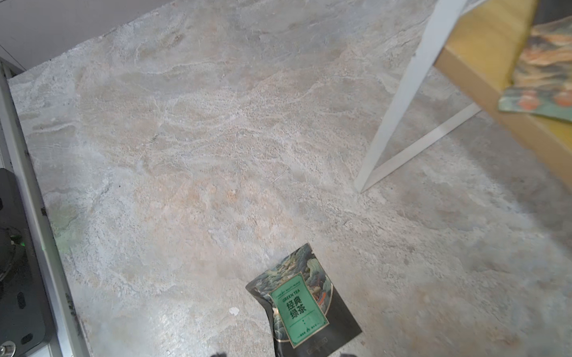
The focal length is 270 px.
Need depth of the spot at <64, 88> from the camera.
A: 380 mm
B: 174 mm
C: 79 mm
D: 833 mm
Answer:
A
Depth check: which is nearer the camera, the spot at <409, 17> or the spot at <314, 238>?
A: the spot at <314, 238>
B: the spot at <409, 17>
Answer:
A
How far apart are the spot at <342, 238> and the spot at <409, 17> in real space, point to point?
A: 316 mm
B: 66 mm
C: 144 mm
D: 30 mm
Answer:
A
Determine the additional camera distance of the spot at <193, 74> over the spot at <546, 215>.
A: 60 mm
B: 111 mm
Answer:
B
What distance separates the spot at <546, 215> from the spot at <314, 238>?
A: 229 mm
B: 116 mm
Answer:
A
Distance of the spot at <342, 238> from the lens?
A: 266 mm
B: 439 mm
Answer:
A
